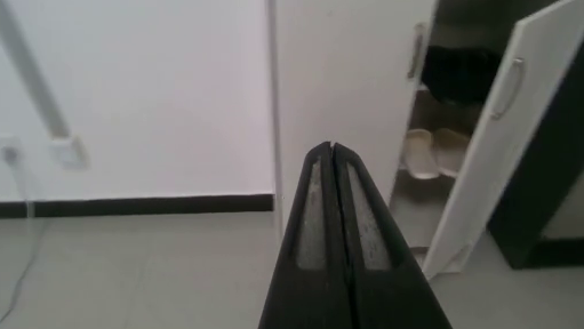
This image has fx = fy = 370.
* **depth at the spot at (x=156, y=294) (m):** 0.984
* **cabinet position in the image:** (x=344, y=87)
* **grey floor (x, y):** (x=143, y=281)
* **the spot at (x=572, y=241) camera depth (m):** 0.991
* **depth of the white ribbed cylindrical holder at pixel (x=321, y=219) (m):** No white ribbed cylindrical holder visible.
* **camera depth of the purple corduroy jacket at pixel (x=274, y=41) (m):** Purple corduroy jacket not found.
